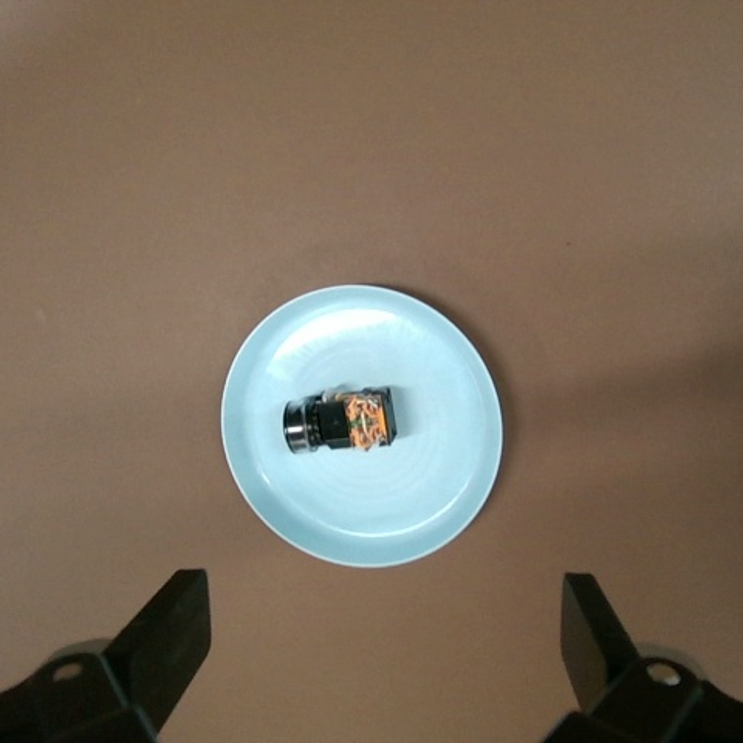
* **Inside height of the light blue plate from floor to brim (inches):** 0.6
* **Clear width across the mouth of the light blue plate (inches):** 6.9
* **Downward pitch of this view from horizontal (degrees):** 74
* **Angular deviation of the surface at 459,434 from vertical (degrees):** 82
